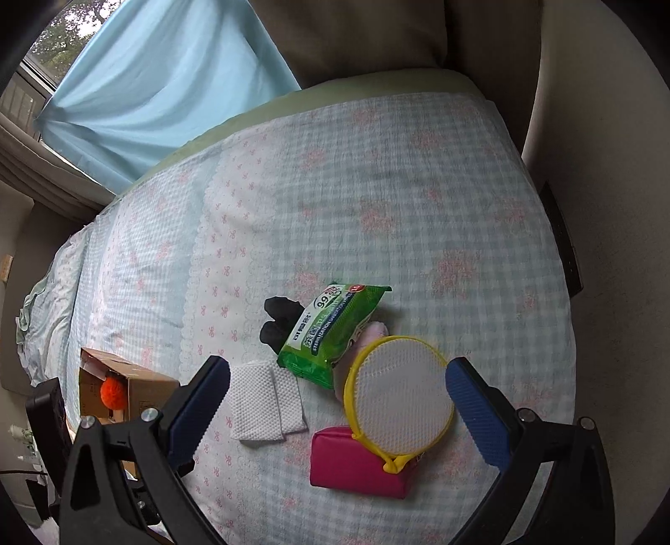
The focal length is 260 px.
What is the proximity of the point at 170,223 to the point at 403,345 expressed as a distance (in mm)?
531

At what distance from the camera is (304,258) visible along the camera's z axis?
32.0 cm

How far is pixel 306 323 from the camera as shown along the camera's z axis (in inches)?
9.28

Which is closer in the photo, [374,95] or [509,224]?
[509,224]

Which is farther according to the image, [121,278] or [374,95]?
[121,278]

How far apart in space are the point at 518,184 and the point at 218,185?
0.502m

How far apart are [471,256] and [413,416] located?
0.172 meters

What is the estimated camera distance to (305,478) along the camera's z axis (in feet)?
0.786

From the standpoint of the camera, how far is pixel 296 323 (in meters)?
0.245

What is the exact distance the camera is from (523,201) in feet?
0.777

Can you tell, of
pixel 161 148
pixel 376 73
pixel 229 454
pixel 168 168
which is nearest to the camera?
pixel 229 454

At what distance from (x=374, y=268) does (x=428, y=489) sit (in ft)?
0.831

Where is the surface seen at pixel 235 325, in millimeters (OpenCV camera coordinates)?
(-138, 54, 333)

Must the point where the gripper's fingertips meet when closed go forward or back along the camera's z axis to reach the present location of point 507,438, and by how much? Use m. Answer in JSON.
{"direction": "back", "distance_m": 0.071}

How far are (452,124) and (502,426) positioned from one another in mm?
393

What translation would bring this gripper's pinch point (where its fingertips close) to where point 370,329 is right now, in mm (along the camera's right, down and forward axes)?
(31, 3, 107)

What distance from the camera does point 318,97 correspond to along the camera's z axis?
426 mm

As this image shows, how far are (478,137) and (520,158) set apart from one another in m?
0.069

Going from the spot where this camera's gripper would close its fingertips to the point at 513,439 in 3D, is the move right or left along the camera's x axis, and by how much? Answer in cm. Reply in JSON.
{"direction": "right", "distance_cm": 5.6}

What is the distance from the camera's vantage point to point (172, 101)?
0.604 m

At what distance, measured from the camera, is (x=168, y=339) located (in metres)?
0.380

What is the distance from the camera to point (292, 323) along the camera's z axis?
25.6cm

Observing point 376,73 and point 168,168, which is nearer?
point 376,73

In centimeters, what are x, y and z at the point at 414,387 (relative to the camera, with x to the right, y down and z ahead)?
(6.6, 8.5, 19.9)

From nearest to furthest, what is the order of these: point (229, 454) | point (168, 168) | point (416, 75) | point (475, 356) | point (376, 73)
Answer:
point (475, 356) < point (229, 454) < point (416, 75) < point (376, 73) < point (168, 168)

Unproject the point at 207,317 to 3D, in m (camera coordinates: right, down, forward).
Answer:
(-0.195, 0.047, 0.356)

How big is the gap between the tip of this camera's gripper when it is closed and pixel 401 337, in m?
0.102
